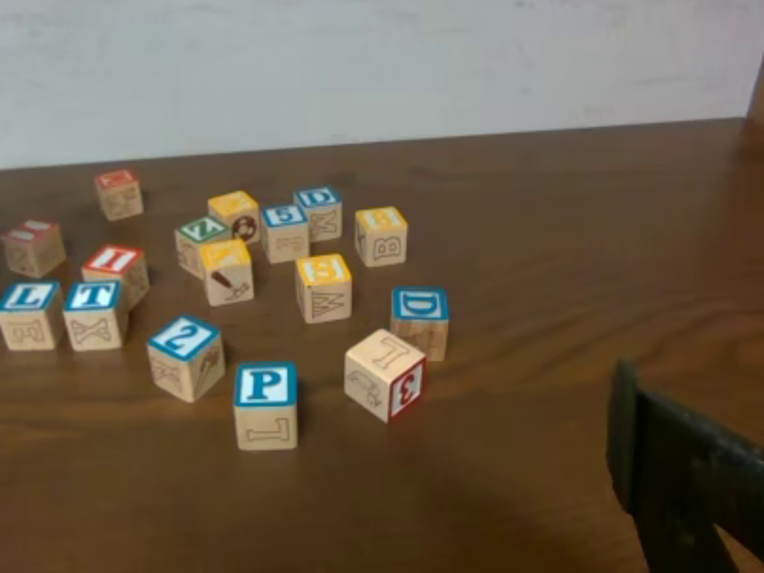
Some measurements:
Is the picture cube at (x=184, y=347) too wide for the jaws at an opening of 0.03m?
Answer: Yes
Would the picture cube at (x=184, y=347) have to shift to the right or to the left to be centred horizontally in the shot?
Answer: right
